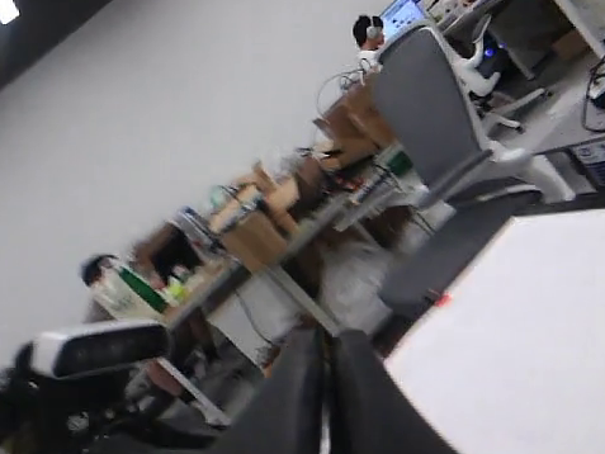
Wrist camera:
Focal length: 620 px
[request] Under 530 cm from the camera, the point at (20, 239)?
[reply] Yep
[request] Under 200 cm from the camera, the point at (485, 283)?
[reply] Yep
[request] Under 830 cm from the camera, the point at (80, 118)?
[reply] Yep
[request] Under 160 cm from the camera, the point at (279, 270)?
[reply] Nope
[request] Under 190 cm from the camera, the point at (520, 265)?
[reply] Yep
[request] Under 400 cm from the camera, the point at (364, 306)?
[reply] Yep
